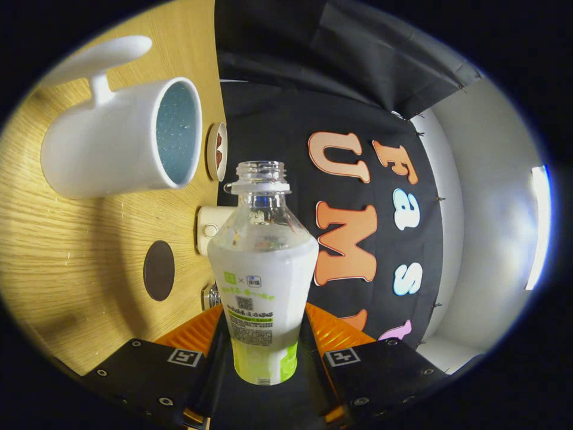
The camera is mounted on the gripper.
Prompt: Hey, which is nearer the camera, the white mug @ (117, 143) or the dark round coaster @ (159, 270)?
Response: The nearer one is the white mug.

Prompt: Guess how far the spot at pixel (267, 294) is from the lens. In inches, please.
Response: Maybe 3.3 inches.

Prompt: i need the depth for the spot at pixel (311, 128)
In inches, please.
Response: Around 33.4 inches.

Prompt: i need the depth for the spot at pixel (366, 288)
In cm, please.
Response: 73.0 centimetres or so.

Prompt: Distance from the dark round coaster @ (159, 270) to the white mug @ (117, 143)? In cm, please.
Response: That's roughly 20.4 centimetres.

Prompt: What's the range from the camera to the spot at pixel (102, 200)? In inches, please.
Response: It's about 3.8 inches away.

